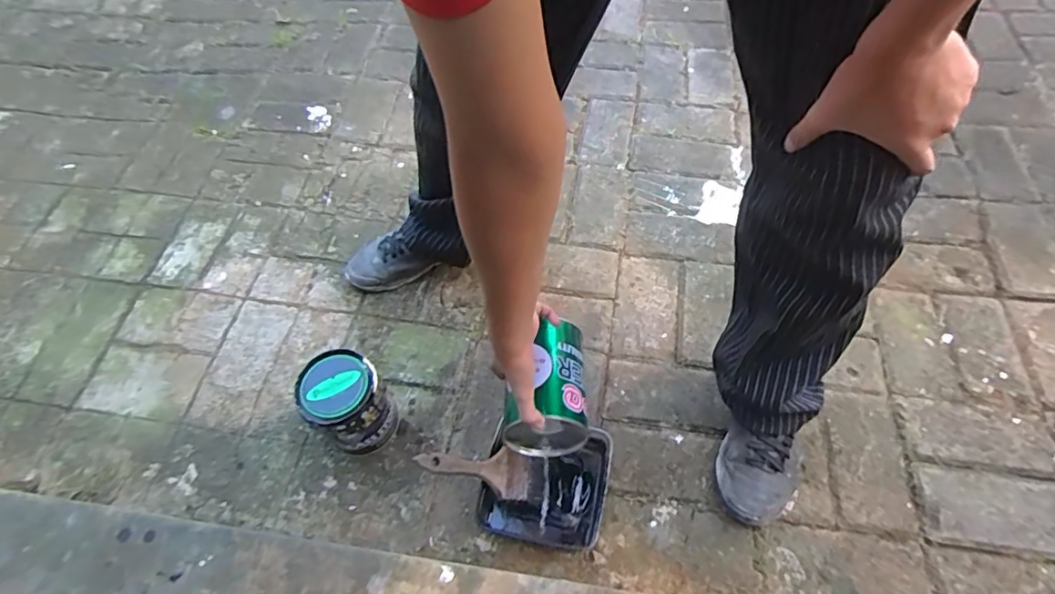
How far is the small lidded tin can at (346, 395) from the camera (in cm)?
79.1
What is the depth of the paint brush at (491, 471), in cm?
73.3
